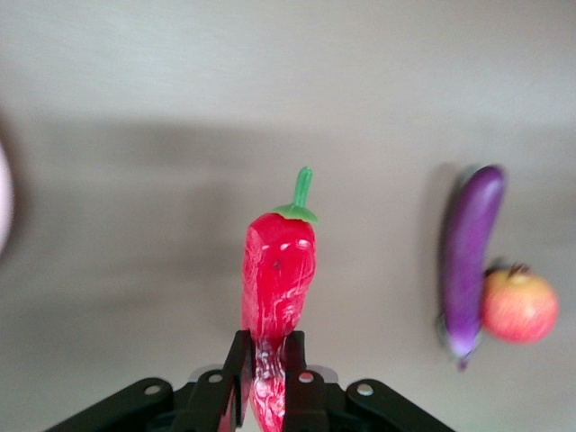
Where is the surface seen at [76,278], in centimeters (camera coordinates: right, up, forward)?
(-16.5, -4.5, 26.6)

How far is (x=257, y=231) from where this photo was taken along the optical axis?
0.460 feet

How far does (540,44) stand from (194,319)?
0.411m

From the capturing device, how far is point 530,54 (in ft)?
1.075

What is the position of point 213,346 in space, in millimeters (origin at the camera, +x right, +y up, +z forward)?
(-72, -118, 324)

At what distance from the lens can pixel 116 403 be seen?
102mm

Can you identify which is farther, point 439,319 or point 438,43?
point 439,319

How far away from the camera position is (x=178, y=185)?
0.879 feet

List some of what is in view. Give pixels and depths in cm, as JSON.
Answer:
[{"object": "chili", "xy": [280, 270], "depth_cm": 13.8}]

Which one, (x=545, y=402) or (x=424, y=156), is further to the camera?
(x=545, y=402)

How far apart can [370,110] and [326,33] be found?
0.232 feet

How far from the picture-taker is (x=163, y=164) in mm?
259

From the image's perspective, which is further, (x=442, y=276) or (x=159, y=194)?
(x=442, y=276)

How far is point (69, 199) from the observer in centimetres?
24.7

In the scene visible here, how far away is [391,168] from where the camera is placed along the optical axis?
1.052ft

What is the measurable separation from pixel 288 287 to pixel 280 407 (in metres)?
0.054

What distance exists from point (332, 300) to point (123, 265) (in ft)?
0.637

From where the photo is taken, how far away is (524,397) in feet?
1.700
